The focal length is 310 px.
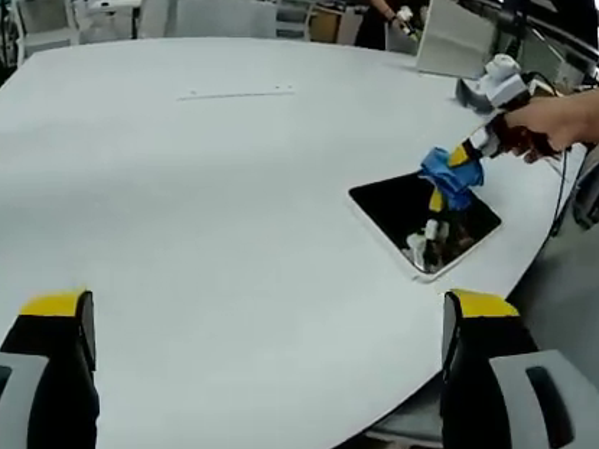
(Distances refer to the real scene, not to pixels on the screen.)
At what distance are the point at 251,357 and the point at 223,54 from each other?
104.5 cm

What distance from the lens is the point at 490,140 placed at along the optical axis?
1.263ft

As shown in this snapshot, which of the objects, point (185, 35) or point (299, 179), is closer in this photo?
point (299, 179)

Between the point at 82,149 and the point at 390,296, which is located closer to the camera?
the point at 390,296

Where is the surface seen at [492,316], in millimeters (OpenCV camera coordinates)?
(67, 35, 87)

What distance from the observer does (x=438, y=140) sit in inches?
26.03

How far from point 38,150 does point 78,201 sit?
184 millimetres

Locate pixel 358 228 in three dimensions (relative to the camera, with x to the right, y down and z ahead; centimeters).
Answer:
(7.3, 0.7, 37.7)

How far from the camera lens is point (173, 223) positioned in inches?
12.76

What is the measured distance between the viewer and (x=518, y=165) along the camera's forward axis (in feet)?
2.224

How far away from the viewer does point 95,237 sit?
0.917 ft

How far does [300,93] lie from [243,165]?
395 millimetres

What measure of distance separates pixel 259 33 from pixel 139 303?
1400 mm

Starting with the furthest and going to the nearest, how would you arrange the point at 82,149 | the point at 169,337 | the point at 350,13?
the point at 350,13
the point at 82,149
the point at 169,337

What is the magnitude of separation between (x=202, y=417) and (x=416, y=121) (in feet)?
2.536

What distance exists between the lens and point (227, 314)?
259 mm

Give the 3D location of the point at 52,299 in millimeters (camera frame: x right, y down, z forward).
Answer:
(-81, 30, 77)

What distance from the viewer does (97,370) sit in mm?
186

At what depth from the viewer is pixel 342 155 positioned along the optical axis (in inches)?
20.22

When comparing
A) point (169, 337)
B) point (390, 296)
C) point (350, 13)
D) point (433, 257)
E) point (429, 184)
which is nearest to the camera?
point (169, 337)

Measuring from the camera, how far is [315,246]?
1.122 ft

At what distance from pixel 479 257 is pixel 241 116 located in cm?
48.8

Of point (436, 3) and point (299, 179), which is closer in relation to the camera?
point (299, 179)
